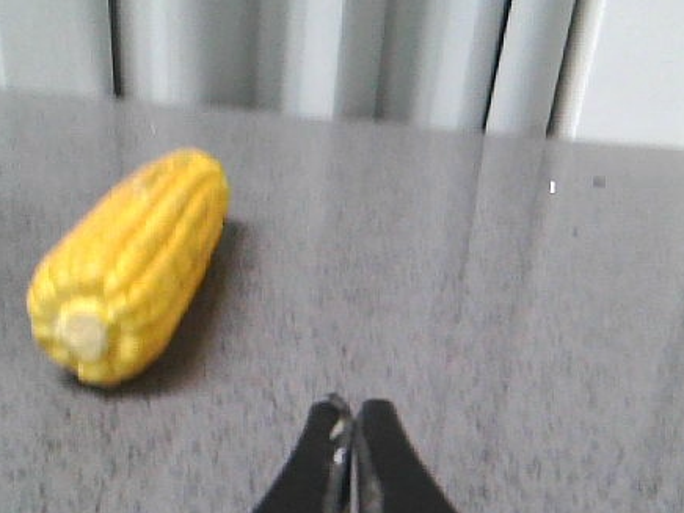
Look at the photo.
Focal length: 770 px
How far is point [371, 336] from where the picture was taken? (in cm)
Approx. 32.4 cm.
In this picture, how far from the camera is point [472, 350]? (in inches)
Approx. 12.6 in.
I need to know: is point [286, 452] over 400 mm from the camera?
No.
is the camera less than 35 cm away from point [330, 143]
No.
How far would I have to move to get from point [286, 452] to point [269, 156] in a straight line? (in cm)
Approx. 30.5 cm.
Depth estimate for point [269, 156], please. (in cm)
Approx. 52.6 cm.
